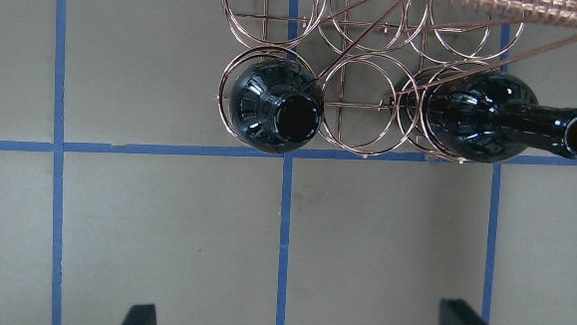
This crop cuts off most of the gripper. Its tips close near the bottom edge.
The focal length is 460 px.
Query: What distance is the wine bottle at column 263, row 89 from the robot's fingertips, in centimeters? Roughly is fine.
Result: Looks like 19 cm.
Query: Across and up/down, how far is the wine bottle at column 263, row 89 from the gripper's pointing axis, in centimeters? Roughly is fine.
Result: It's 1 cm left and 8 cm up in the gripper's frame.
